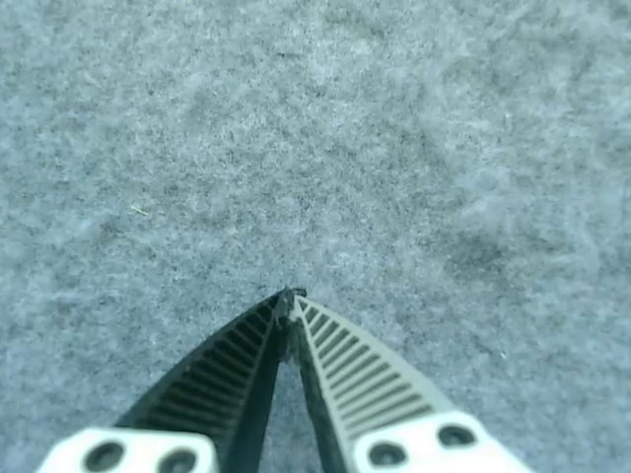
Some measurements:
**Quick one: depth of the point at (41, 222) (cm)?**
~14.6 cm

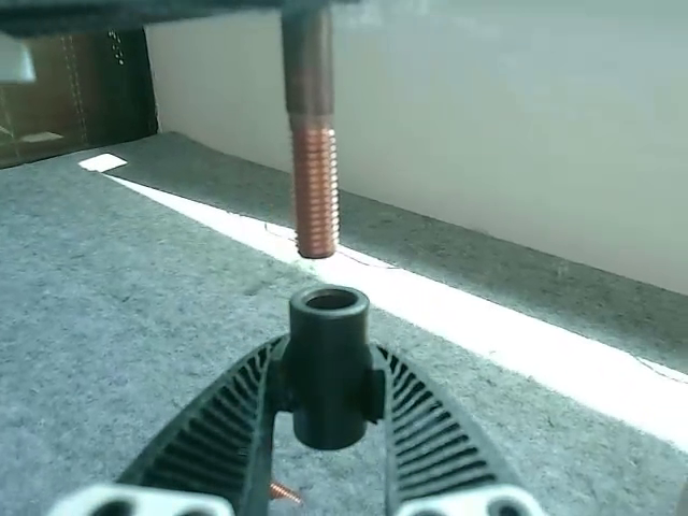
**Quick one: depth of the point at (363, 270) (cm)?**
~42.9 cm

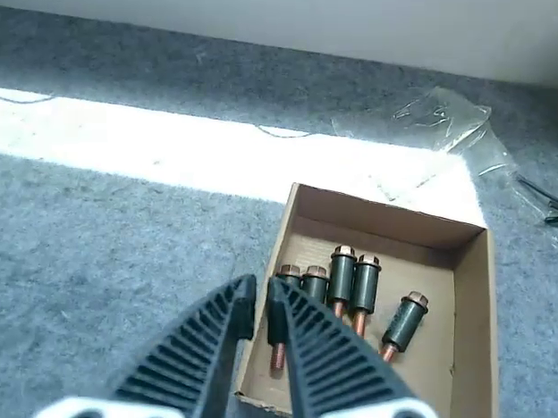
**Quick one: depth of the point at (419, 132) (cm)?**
~39.4 cm

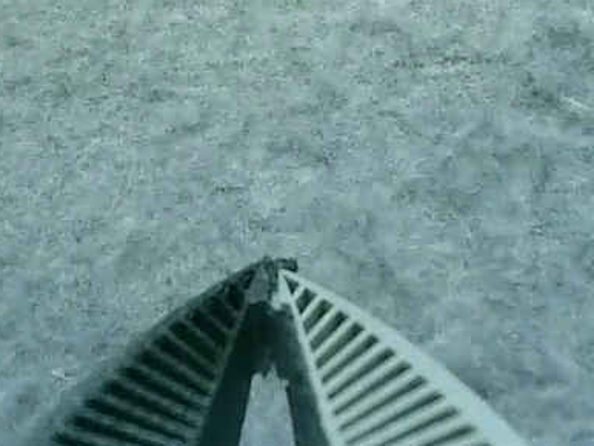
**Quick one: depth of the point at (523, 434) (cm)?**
~18.3 cm

